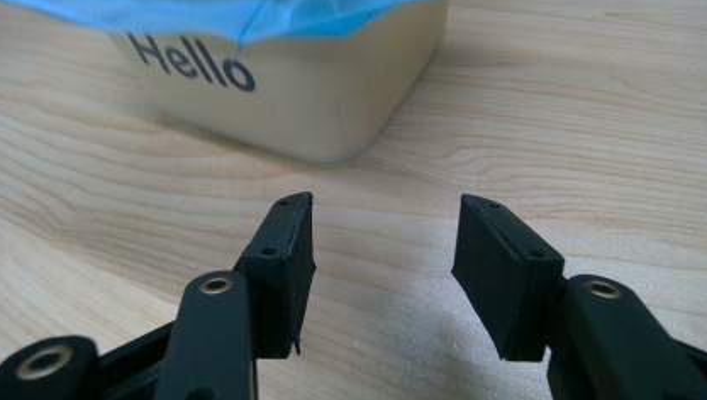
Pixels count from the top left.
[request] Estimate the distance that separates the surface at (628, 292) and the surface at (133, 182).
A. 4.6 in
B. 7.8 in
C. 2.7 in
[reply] B. 7.8 in
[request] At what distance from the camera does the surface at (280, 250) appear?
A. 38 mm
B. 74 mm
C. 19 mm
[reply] B. 74 mm
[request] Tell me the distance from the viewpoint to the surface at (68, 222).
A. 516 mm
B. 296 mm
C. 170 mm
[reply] C. 170 mm
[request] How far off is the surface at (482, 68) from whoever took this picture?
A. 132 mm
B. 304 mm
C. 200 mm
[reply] C. 200 mm
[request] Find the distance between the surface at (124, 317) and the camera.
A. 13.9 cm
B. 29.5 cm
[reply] A. 13.9 cm
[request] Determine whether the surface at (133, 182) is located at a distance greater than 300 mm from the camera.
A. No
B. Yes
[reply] A. No
